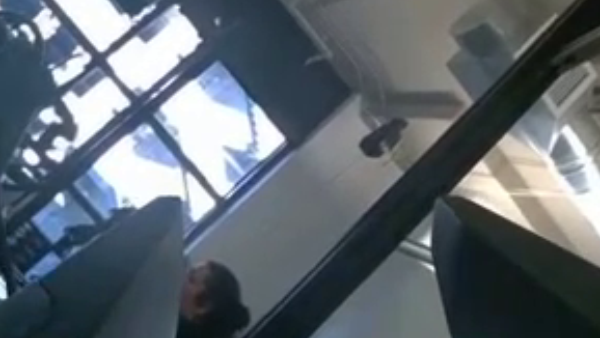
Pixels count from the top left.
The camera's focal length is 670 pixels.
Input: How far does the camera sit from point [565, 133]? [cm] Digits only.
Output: 315.6
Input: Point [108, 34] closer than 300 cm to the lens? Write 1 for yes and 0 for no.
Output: 0
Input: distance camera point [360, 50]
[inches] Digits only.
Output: 193.3
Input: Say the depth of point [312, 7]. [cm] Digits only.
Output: 494.5
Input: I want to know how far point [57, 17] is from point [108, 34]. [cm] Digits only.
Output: 35.6
